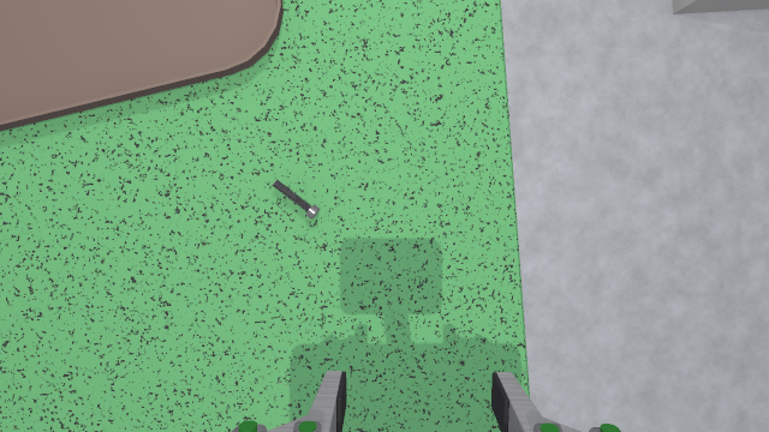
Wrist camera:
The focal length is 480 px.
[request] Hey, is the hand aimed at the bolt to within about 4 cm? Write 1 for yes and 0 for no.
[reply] 0
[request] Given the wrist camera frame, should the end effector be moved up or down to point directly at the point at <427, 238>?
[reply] To line up on the point at <427, 238>, the camera view shows the gripper should go up.
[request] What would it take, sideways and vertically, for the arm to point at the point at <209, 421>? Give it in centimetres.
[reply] Lining up the fingers on the point at <209, 421> means moving them 13.2 cm to the left and 10.8 cm down.
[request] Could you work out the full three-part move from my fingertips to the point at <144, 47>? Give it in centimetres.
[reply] The move that takes the tool tip to the point at <144, 47>, in its own frame, is 17.2 cm to the left, 14.2 cm up and 18.4 cm forward.
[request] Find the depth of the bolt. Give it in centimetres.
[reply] From the viewpoint of this photo, the bolt is 32.4 cm away.
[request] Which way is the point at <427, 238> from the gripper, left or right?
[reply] In this image, the point at <427, 238> sits on the gripper's right.
